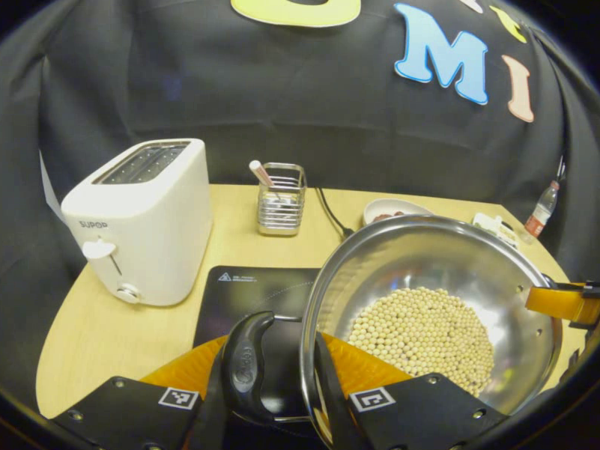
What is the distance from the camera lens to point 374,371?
8.9cm

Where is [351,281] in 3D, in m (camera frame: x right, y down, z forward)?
(0.045, 0.055, 0.199)

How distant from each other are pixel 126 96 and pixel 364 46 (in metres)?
0.571

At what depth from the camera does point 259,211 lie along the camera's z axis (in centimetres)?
40.8

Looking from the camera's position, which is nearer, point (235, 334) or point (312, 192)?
point (235, 334)

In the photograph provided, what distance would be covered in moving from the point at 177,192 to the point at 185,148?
0.350 ft

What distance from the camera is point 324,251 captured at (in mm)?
406

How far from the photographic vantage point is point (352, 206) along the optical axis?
548 mm

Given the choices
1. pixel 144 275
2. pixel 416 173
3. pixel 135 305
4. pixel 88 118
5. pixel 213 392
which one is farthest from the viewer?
pixel 416 173

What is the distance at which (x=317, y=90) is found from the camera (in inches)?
18.41

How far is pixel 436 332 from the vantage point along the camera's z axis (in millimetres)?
193

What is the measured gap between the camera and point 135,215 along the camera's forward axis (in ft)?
0.548

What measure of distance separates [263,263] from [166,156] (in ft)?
0.757

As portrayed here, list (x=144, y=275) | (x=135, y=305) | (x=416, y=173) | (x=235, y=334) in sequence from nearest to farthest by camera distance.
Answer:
(x=235, y=334) < (x=144, y=275) < (x=135, y=305) < (x=416, y=173)

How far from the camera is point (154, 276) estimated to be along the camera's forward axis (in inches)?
8.59

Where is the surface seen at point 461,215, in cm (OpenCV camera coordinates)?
(47.3, -2.9, 58.4)

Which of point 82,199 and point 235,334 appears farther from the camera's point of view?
point 82,199

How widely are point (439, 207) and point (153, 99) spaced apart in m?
0.800

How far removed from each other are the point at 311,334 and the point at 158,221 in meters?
0.172

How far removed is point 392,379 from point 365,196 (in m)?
0.554

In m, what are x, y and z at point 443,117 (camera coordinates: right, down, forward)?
(0.423, -0.346, 0.538)

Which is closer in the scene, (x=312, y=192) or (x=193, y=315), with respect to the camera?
(x=193, y=315)

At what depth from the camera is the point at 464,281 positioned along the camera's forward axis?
0.230 meters
